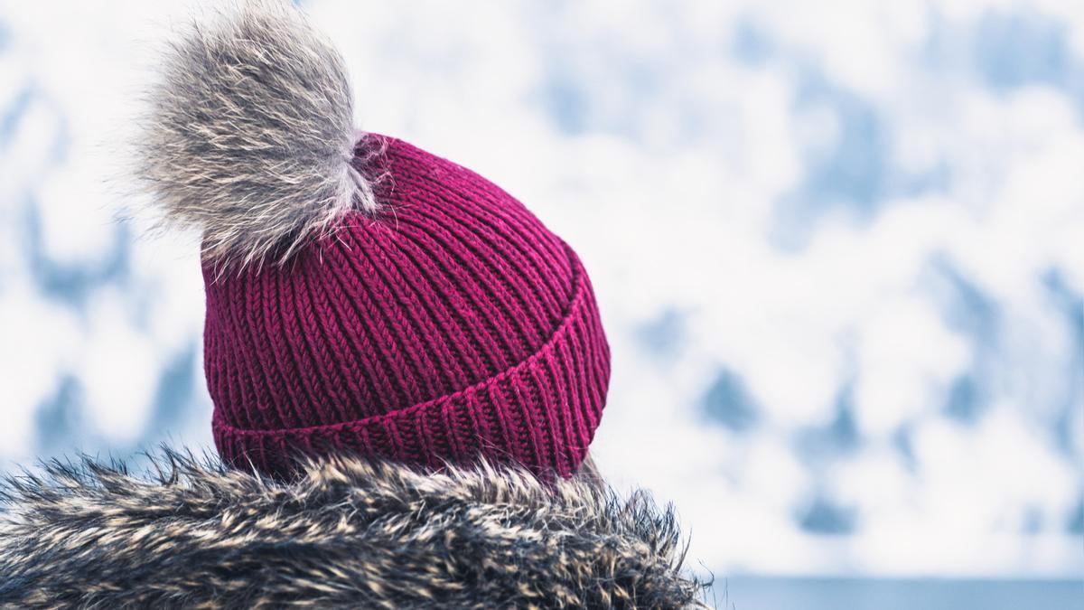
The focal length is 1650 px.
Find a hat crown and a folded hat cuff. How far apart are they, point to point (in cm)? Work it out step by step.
Hat crown: pixel (412, 331), depth ≈ 86.7 cm
Folded hat cuff: pixel (472, 414), depth ≈ 87.4 cm
Offset in the image plane ≈ 5.4 cm
Depth offset = 87.4 − 86.7 = 0.7 cm
Total distance = √(offset in the image plane² + depth offset²) = √(5.4² + 0.7²) = 5.4 cm
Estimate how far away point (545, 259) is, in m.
0.928
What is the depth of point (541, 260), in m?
0.924
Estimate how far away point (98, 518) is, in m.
0.816
